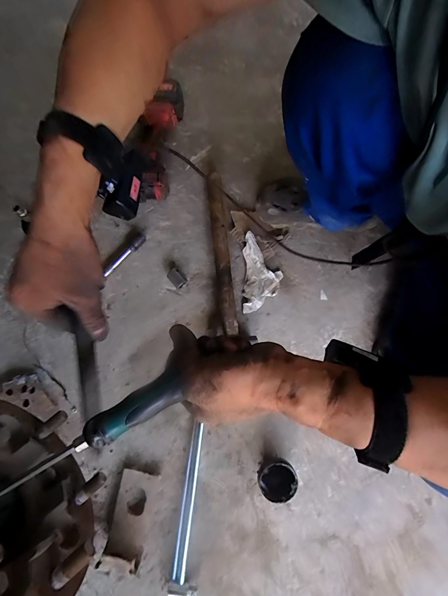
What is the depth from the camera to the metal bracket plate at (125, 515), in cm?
53.4
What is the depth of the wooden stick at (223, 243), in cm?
63.2
